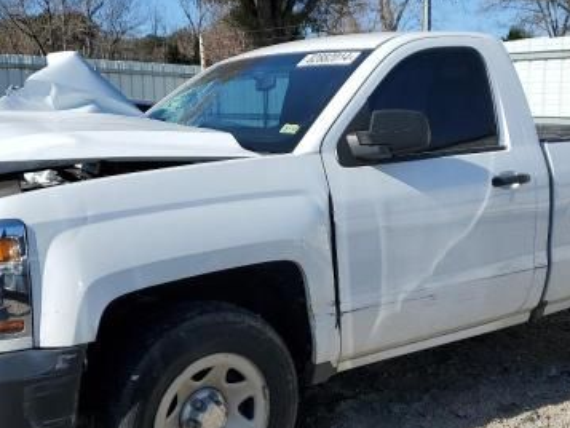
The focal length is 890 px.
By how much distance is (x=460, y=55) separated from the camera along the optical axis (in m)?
4.55

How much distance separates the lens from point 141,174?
3.26 metres

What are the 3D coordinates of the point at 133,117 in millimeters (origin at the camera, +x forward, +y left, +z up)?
(4298, 735, 468)

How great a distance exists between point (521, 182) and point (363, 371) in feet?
4.96

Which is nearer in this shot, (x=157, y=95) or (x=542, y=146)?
(x=542, y=146)

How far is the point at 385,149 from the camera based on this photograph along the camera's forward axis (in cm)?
376

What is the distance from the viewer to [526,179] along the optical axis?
4459 mm

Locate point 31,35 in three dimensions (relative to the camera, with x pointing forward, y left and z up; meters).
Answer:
(48.93, 13.99, 9.81)

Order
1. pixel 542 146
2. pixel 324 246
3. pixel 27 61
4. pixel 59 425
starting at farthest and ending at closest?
pixel 27 61 > pixel 542 146 > pixel 324 246 > pixel 59 425

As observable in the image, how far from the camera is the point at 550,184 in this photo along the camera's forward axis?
4601 millimetres

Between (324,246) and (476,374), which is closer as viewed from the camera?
(324,246)

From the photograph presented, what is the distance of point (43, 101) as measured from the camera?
14.2ft

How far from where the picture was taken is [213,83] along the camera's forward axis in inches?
195

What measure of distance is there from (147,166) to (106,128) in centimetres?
28

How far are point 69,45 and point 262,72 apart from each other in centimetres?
4647

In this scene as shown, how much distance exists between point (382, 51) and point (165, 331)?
1.75m

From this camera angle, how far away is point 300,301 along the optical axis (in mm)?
3692

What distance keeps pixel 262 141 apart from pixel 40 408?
5.13 feet

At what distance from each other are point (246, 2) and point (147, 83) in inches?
259

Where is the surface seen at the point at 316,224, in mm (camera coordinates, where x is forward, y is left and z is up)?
(3628, -130, -43)

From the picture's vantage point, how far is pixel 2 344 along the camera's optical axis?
2939mm

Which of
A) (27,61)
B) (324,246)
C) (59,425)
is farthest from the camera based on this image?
(27,61)

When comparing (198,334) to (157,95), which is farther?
(157,95)
